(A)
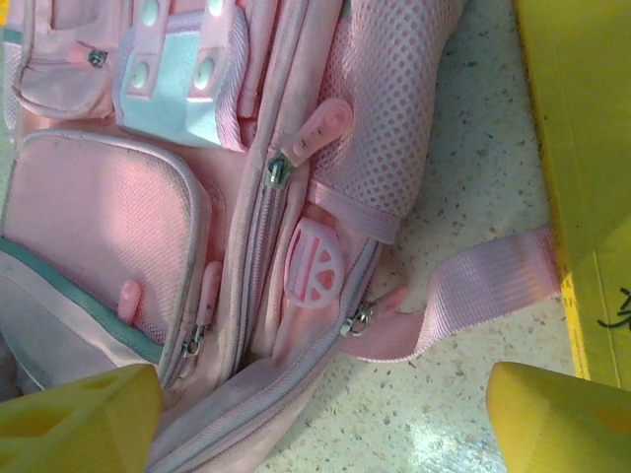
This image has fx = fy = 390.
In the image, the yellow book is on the right.
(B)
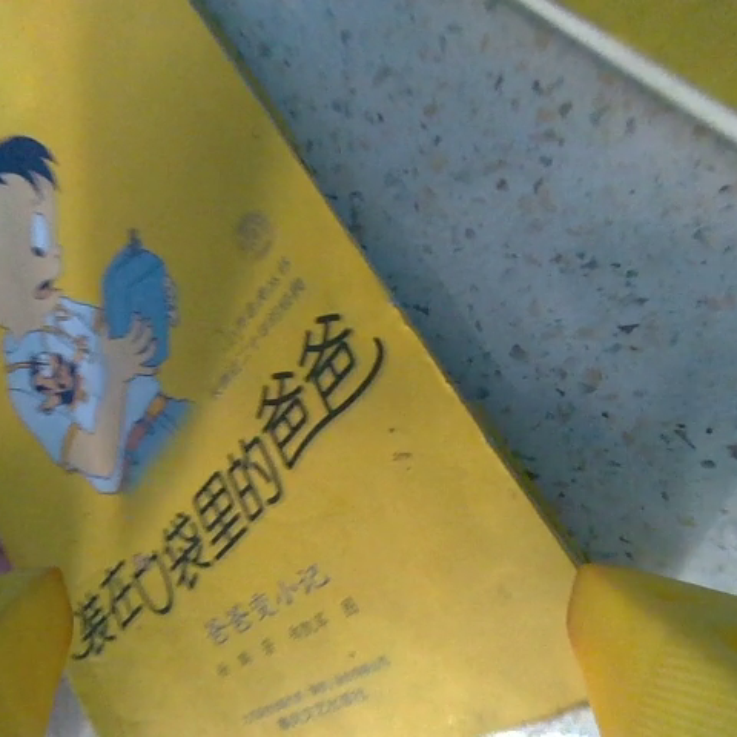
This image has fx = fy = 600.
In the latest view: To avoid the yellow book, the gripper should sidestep right.
